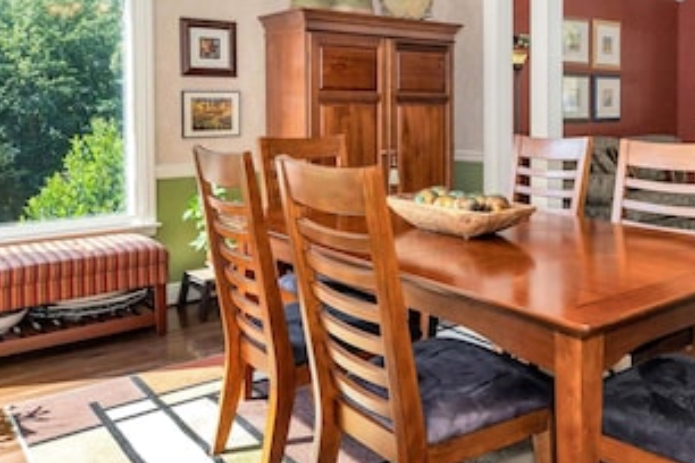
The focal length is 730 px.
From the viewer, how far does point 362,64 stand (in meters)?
4.23

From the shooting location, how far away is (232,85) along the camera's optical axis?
4460 millimetres

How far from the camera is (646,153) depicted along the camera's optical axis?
2428 mm

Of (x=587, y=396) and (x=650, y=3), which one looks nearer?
(x=587, y=396)

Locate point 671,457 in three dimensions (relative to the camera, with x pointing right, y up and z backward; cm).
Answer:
(69, -48, -152)

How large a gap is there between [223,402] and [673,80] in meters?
6.59

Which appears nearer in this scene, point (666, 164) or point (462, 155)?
point (666, 164)

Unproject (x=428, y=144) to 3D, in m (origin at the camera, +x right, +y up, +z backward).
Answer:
(0.51, 0.55, -4.54)

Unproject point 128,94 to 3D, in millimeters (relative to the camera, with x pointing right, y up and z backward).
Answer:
(-1181, 776, -4238)

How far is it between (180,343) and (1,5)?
6.35 ft

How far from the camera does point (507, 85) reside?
5.07m

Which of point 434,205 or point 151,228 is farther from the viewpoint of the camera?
point 151,228

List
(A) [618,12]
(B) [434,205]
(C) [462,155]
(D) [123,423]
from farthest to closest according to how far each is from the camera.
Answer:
(A) [618,12] → (C) [462,155] → (D) [123,423] → (B) [434,205]

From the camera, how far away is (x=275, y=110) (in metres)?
4.45

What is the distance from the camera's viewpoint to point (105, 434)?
2.85 meters

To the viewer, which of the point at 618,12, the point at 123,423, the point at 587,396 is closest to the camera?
the point at 587,396

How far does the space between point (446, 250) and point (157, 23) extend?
9.07ft

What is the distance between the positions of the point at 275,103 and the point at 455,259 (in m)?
2.71

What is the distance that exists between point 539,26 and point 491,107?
0.73 meters

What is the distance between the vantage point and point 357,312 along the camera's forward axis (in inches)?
62.9

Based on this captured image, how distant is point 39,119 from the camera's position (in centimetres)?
414

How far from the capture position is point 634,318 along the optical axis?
146cm

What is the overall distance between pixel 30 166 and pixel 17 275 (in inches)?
31.7
